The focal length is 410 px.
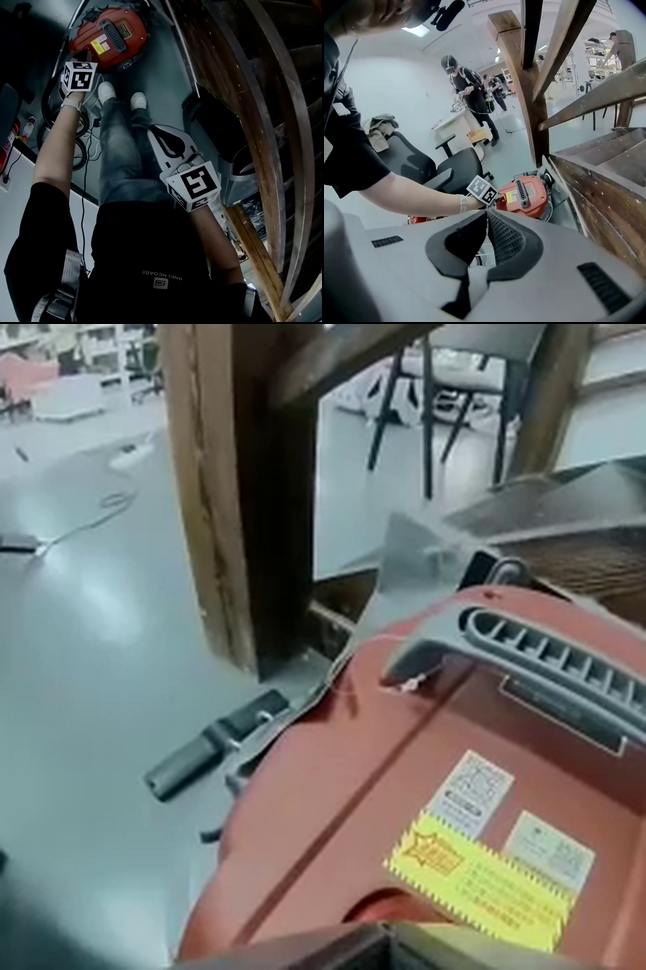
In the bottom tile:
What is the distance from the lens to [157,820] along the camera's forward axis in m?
0.591

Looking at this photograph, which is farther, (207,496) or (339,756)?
(207,496)

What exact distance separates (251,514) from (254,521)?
0.011 meters

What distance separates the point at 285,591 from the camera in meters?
0.730

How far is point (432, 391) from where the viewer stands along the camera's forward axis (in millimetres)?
1395

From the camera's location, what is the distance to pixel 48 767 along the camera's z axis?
66.6 centimetres

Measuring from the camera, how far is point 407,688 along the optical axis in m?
0.170

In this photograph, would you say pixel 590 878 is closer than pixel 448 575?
Yes

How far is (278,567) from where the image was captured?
2.252ft

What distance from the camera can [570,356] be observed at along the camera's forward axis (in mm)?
1283

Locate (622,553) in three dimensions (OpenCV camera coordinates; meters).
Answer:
(0.318, -0.113, 0.385)

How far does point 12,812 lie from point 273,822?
0.720m

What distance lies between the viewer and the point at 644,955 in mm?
85

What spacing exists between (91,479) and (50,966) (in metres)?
1.894

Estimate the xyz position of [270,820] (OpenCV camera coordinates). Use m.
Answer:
(-0.020, 0.063, 0.143)

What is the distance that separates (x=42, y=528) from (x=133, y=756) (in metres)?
1.187

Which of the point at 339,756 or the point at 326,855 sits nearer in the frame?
the point at 326,855

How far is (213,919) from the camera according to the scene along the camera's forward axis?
0.118 meters

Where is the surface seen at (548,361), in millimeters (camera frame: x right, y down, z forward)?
(809, -1131, 1335)

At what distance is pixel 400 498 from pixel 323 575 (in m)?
0.974

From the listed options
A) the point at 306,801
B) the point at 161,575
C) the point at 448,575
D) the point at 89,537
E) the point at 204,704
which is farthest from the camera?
the point at 89,537

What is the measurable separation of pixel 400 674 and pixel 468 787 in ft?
0.177

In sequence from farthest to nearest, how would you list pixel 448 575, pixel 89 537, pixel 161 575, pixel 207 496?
pixel 89 537 > pixel 161 575 > pixel 207 496 > pixel 448 575
